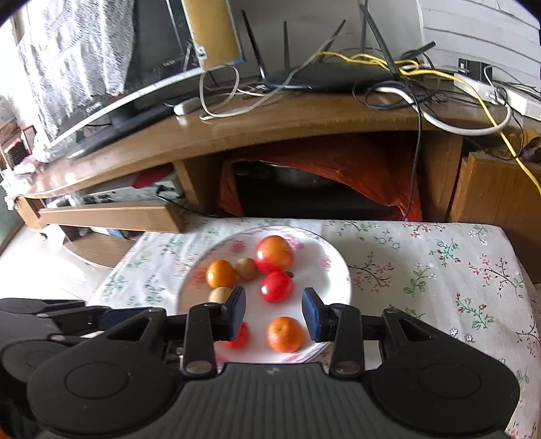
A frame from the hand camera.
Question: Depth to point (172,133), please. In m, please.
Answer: About 0.373 metres.

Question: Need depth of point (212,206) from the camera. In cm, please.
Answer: About 42.9 centimetres.

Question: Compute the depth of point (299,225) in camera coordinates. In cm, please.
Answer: About 34.7 centimetres.

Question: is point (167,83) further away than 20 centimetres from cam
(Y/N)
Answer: Y.

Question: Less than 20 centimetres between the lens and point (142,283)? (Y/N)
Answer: N.

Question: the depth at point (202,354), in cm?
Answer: About 6.3 centimetres.

